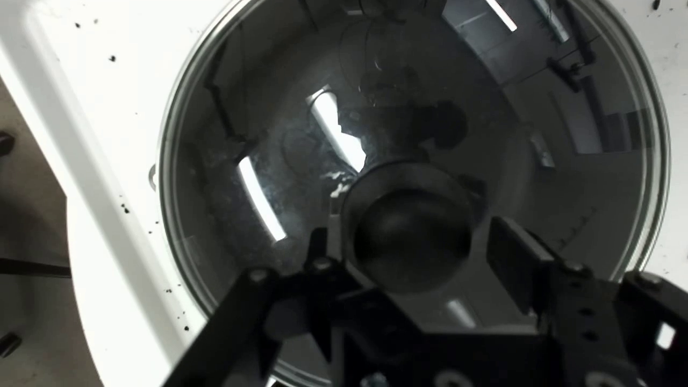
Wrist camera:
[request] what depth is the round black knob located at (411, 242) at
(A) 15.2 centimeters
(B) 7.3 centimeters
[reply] (A)
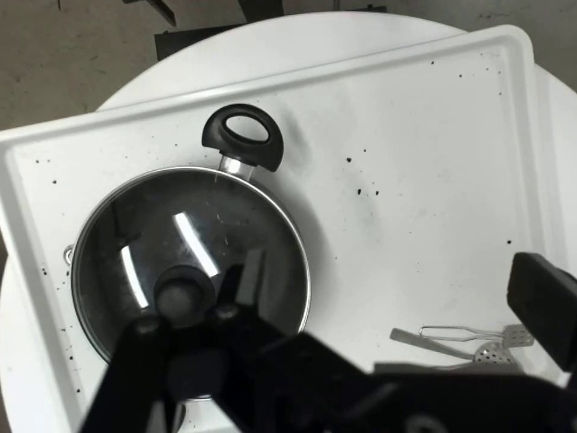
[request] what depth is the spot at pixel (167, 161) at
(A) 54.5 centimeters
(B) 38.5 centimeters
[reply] (A)
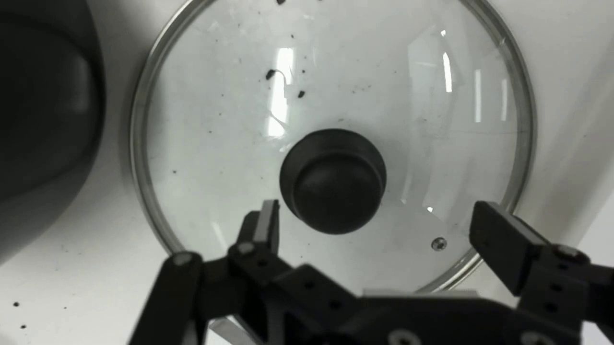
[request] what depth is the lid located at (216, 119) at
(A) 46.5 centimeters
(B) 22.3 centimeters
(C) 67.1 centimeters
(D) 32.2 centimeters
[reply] (B)
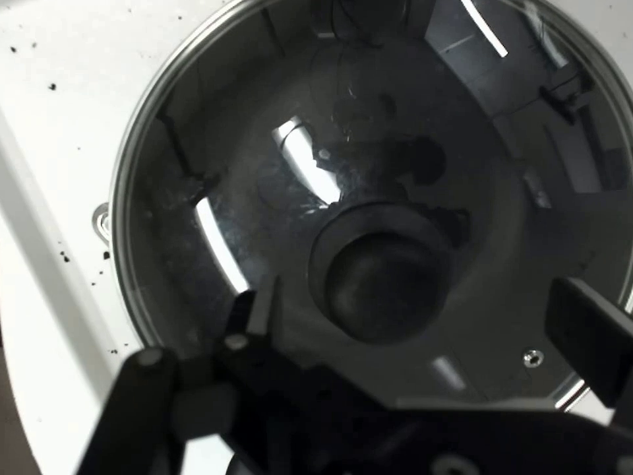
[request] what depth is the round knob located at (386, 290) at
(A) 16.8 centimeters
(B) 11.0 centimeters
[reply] (A)
